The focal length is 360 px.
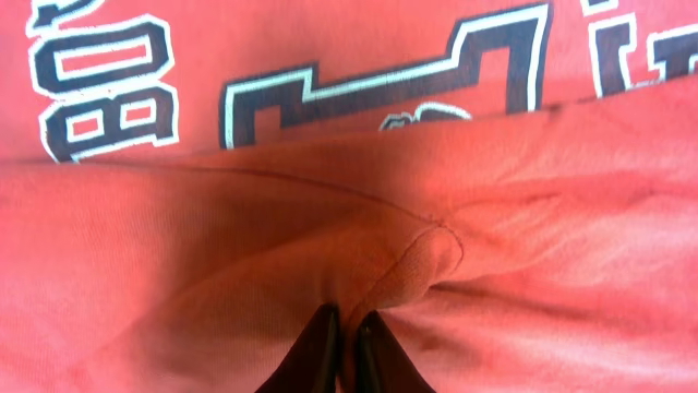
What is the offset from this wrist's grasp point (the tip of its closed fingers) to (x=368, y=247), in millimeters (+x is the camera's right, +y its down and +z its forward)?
(6, -18, 17)

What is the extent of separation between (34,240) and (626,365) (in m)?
0.21

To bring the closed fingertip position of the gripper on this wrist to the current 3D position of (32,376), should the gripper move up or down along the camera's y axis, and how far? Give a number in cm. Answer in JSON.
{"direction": "down", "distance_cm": 3.0}

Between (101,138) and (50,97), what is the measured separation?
2.0cm

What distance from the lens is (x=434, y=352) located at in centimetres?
12.7

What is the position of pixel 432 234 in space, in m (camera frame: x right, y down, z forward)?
(0.027, 0.012, 0.116)

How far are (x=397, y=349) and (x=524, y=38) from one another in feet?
0.33

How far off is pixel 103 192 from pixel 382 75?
0.332 ft

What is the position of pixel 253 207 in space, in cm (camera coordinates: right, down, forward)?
(-3.2, 0.3, 11.8)

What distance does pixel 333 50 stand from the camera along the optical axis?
0.11 meters

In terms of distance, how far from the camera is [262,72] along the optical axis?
0.377 feet

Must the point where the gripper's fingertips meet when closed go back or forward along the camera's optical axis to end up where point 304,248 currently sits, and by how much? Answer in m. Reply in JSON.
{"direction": "forward", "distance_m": 0.019}

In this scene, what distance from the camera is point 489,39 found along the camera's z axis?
11.1cm

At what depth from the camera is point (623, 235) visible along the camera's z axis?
0.383ft

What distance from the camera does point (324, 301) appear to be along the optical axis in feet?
0.36

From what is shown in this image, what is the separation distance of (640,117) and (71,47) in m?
0.18

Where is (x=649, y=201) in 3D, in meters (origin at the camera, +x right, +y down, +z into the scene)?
(0.099, 0.001, 0.116)

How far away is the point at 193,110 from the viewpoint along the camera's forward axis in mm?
118

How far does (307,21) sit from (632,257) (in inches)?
5.25

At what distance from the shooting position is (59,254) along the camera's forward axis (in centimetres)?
11.8

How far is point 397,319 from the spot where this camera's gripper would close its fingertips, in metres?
0.03

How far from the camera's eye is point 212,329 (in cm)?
11.7
